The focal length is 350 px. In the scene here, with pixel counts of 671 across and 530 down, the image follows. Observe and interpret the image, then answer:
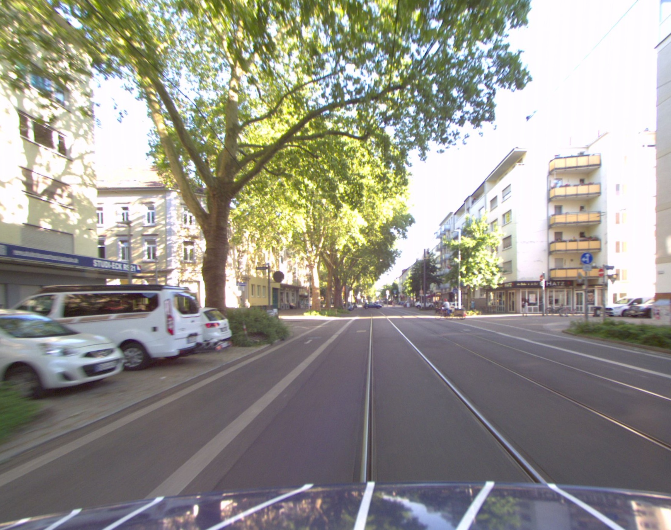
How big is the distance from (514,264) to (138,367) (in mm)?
36006

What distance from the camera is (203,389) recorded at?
7438 mm

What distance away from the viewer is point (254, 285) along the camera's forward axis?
52.4m

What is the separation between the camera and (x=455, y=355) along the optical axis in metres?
9.91

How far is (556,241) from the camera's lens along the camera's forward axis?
3388cm

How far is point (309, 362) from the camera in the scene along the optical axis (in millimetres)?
9798

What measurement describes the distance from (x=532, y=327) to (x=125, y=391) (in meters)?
19.7

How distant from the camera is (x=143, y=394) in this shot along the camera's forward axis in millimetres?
6994

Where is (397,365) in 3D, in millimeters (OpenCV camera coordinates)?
(1614, 2575, 8627)

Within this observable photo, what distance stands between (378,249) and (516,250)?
20575mm

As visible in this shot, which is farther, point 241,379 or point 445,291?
point 445,291

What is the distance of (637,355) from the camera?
31.3ft

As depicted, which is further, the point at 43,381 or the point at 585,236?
the point at 585,236

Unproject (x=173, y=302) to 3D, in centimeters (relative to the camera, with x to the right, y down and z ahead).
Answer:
(-390, 97, 906)

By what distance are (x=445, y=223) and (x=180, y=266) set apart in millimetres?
52251

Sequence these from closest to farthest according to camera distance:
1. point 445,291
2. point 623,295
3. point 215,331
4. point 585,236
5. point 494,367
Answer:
point 494,367
point 215,331
point 623,295
point 585,236
point 445,291

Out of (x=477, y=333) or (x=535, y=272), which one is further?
(x=535, y=272)

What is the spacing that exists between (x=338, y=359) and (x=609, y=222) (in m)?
34.1

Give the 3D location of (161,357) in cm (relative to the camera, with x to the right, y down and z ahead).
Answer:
(-404, 224, 862)

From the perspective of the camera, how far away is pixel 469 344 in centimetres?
1224

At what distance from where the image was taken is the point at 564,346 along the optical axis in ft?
38.0

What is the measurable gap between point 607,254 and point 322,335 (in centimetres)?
3045

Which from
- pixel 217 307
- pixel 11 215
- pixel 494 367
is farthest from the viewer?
pixel 11 215
